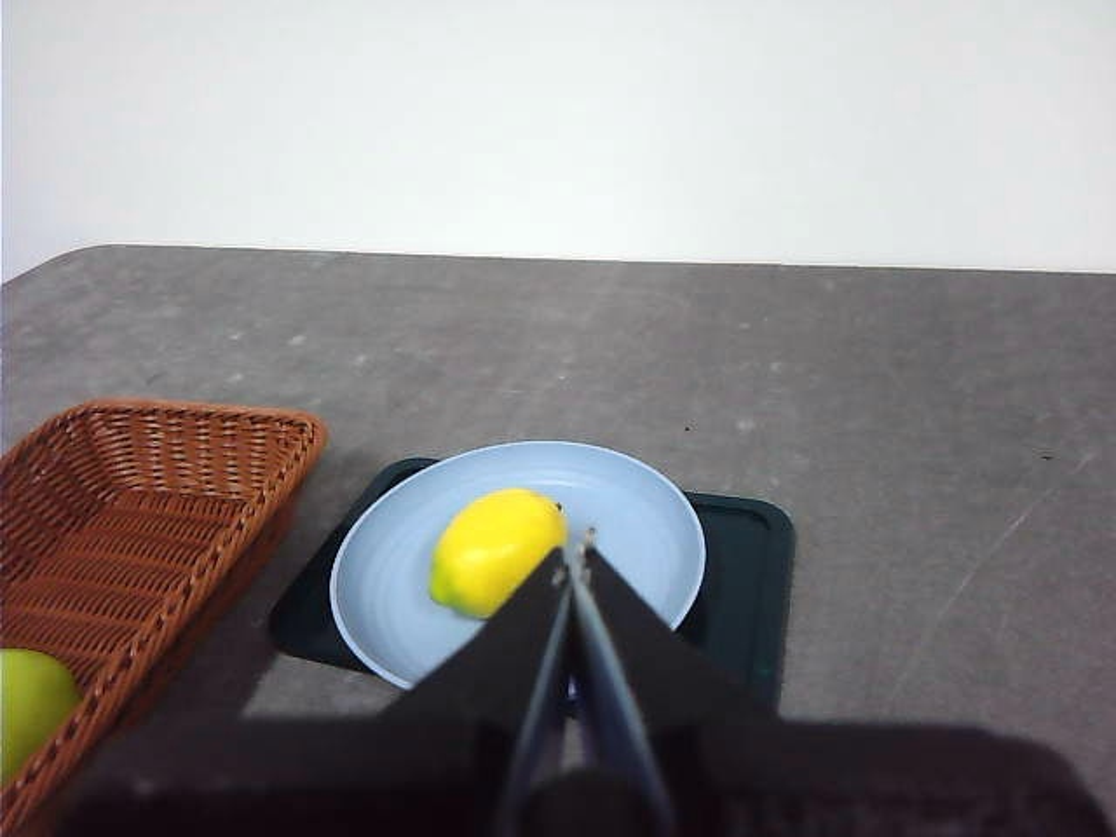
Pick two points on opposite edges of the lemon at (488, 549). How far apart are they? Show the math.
Physical span ≈ 7.5 cm
Opposite edges: (437, 600), (544, 495)
Span in the image = √((544 − 437)² + (600 − 495)²) = 150 px
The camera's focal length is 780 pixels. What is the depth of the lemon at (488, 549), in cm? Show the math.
Depth = focal length × physical span / span in the image = 780 × 7.5 / 150 = 39.0 cm
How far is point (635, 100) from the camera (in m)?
0.697
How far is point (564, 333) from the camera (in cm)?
66.9
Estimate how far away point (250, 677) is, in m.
0.401
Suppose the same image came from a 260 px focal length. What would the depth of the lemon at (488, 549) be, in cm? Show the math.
Depth = focal length × physical span / span in the image = 260 × 7.5 / 150 = 13.0 cm
